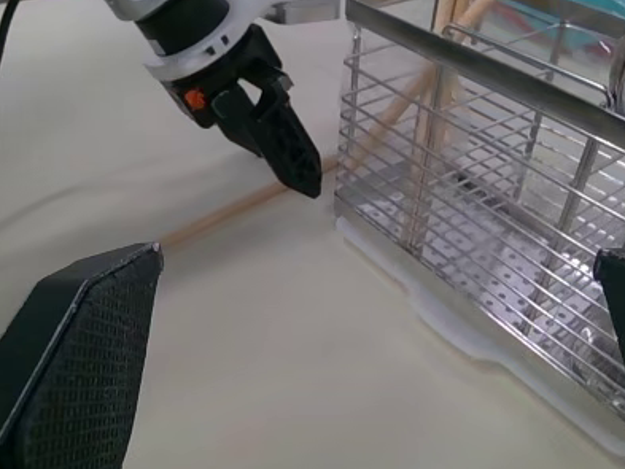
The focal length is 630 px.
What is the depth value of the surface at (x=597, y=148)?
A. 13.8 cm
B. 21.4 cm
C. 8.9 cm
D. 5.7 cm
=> B. 21.4 cm
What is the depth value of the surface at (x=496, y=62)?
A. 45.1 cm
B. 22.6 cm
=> B. 22.6 cm
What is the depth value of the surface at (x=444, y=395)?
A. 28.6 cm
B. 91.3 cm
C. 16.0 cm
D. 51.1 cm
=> A. 28.6 cm
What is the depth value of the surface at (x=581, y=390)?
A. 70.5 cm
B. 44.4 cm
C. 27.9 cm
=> C. 27.9 cm
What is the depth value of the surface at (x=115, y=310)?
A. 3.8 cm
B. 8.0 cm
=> B. 8.0 cm
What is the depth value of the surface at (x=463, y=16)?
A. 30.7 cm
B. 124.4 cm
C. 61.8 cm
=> A. 30.7 cm
